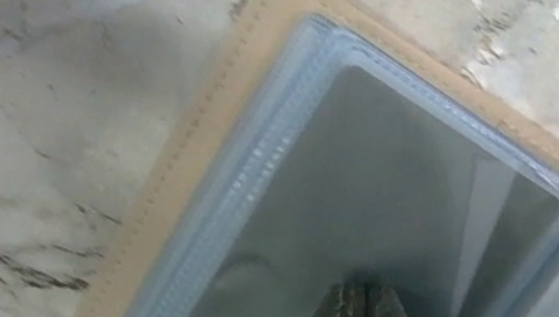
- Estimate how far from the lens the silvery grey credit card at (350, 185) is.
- 15.7cm or so.
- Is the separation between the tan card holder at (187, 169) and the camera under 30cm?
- Yes
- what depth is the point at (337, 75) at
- About 15.5cm.
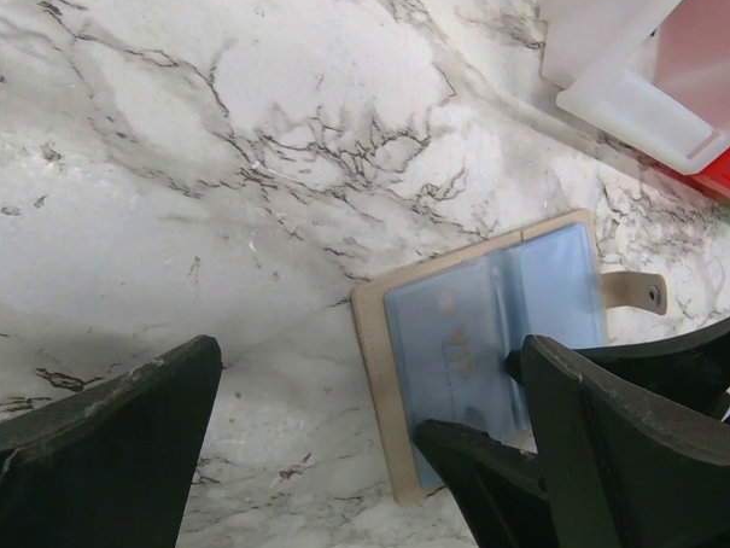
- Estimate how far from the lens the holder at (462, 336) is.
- 24.7cm or so.
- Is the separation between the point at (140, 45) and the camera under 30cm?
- Yes
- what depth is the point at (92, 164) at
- About 16.9cm.
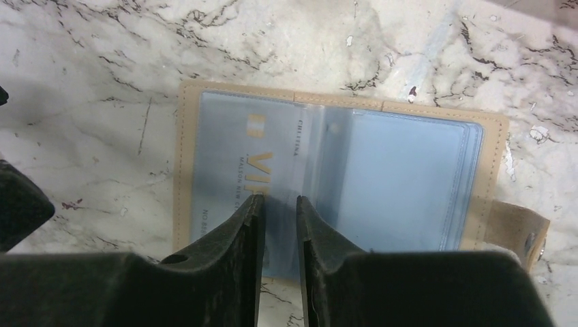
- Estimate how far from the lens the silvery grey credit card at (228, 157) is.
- 15.6cm or so.
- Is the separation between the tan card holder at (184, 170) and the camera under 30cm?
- Yes
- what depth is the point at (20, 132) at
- About 17.0cm.
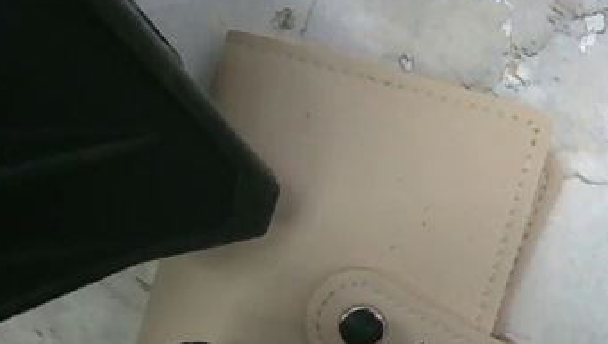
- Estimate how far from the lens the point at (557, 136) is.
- 17.3cm or so.
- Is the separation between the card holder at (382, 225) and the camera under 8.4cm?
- No
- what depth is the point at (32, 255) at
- About 12.0cm.
